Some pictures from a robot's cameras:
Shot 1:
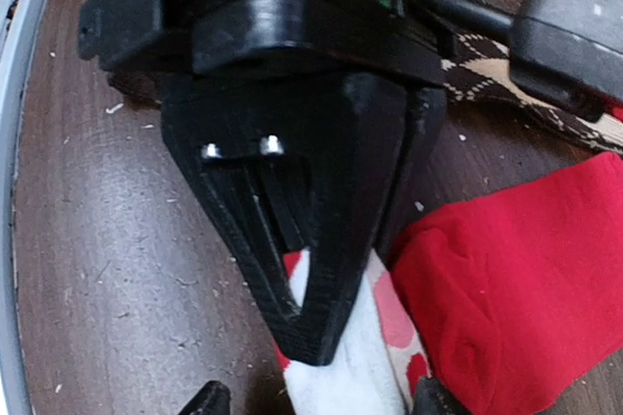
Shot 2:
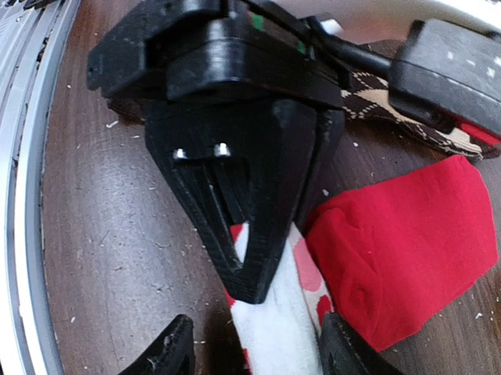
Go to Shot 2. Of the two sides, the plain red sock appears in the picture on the right.
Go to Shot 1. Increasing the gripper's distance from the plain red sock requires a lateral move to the left.
